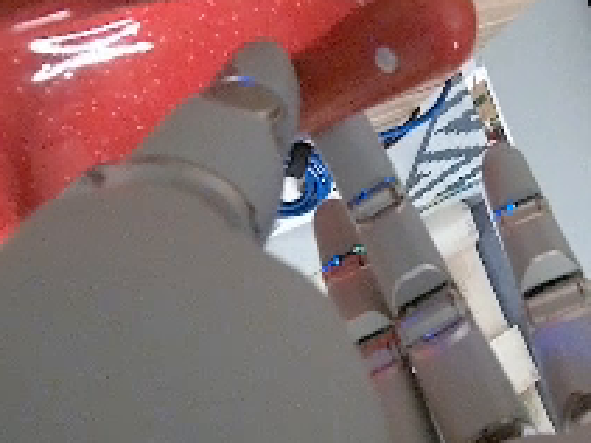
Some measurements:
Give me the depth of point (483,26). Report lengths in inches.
17.9 in.
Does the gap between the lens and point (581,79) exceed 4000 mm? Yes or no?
No.
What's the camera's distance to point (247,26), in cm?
24.7 cm.
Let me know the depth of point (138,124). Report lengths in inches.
10.6 in.
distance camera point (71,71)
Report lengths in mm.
251 mm.
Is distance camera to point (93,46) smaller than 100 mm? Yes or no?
No.
